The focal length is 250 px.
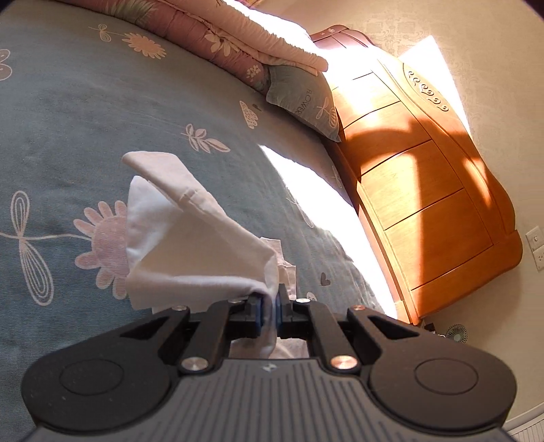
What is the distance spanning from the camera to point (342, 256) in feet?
2.23

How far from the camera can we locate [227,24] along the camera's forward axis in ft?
2.04

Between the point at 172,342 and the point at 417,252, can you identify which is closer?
the point at 172,342

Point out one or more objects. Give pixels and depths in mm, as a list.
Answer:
- orange wooden headboard (419, 189): 882 mm
- garment (189, 244): 143 mm

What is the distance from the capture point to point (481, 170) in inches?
29.02

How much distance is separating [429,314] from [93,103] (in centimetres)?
112.8

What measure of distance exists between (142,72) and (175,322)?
0.57m

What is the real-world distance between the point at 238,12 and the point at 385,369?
0.92m

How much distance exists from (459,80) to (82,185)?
1431mm

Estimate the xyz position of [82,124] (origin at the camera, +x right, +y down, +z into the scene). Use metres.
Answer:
(-0.277, -0.155, 0.278)

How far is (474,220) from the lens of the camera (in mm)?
740

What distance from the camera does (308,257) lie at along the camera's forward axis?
1.814 ft

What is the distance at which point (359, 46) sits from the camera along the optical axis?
1114 millimetres

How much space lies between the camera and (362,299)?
651mm

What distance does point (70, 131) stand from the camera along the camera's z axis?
0.26 meters

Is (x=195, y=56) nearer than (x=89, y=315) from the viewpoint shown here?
No

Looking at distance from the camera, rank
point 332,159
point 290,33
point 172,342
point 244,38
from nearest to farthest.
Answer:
1. point 172,342
2. point 244,38
3. point 290,33
4. point 332,159

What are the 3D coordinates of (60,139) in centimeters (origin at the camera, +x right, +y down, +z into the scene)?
(-28.4, -12.1, 24.1)
